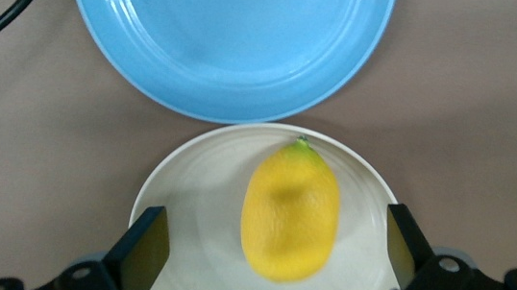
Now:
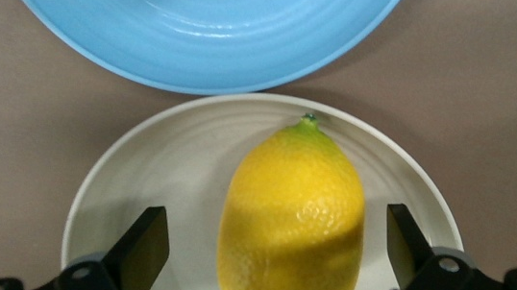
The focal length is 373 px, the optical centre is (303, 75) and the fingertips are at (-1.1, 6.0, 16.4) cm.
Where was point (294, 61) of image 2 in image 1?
[293, 101]
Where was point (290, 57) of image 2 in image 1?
[291, 97]
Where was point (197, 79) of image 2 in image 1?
[226, 112]
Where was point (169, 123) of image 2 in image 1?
[205, 142]
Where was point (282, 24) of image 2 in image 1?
[285, 73]
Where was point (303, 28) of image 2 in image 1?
[300, 77]
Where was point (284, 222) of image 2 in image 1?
[287, 210]
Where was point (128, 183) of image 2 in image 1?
[172, 183]
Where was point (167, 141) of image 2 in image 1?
[201, 153]
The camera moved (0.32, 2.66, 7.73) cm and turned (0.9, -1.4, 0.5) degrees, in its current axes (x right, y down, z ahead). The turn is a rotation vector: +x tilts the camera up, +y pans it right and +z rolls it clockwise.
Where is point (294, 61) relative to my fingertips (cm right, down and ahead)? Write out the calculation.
Same point in image 1: (293, 101)
Lens distortion: small
Corrected for the turn = (293, 101) rotated by (-0.9, 1.4, -0.5) degrees = (302, 107)
Parallax in y = 107 - 61 = 46 px
Pixels from centre = 107 - 75 = 32 px
Depth = (focal length * move down - pixels from centre * move ahead) / parallax = (373 * 2.66 - 32 * 7.73) / 46 = (992.18 - 247.36) / 46 = 744.82 / 46 = 16.2 cm
Right of the camera = (x - centre x) * depth / focal length = (294 - 303) * 16.2 / 373 = -0.4 cm
Down from the camera = (y - centre y) * depth / focal length = (61 - 75) * 16.2 / 373 = -0.6 cm
Offset = (right, down, depth) - fingertips = (-0.4, -0.6, 16.2) - (-1.1, 6.0, 16.4) = (0.7, -6.6, -0.2) cm
Between the fingers? no
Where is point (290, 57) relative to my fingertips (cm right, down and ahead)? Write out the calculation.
Same point in image 1: (291, 97)
Lens distortion: small
Corrected for the turn = (291, 97) rotated by (-0.9, 1.4, -0.5) degrees = (300, 103)
Parallax in y = 103 - 57 = 46 px
Pixels from centre = 103 - 75 = 28 px
Depth = (focal length * move down - pixels from centre * move ahead) / parallax = (373 * 2.66 - 28 * 7.73) / 46 = (992.18 - 216.44) / 46 = 775.74 / 46 = 16.9 cm
Right of the camera = (x - centre x) * depth / focal length = (290 - 303) * 16.9 / 373 = -0.6 cm
Down from the camera = (y - centre y) * depth / focal length = (57 - 75) * 16.9 / 373 = -0.8 cm
Offset = (right, down, depth) - fingertips = (-0.6, -0.8, 16.9) - (-1.1, 6.0, 16.4) = (0.5, -6.8, 0.5) cm
Between the fingers? no
